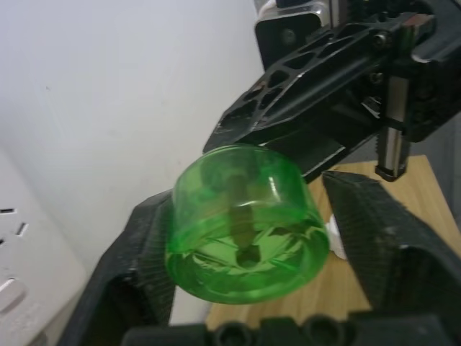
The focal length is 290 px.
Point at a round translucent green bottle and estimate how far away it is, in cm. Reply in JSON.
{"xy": [248, 241], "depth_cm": 8.1}
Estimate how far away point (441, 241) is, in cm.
6.3
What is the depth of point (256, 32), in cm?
14.1
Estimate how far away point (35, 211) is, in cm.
19.5
